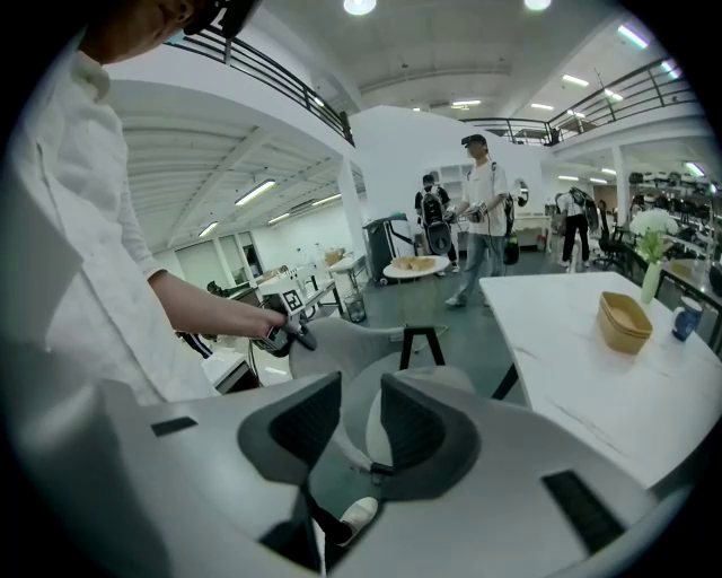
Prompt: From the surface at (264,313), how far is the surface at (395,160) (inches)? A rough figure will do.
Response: That's roughly 153 in.

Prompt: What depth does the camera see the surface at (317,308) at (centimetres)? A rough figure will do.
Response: Roughly 220 cm.

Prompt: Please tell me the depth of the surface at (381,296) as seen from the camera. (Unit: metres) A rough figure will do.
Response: Somewhere near 2.45 m.

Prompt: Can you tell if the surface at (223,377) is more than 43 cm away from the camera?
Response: Yes.

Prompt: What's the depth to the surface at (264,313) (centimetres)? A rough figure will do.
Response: Its depth is about 36 cm.

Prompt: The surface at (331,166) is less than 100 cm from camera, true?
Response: No.

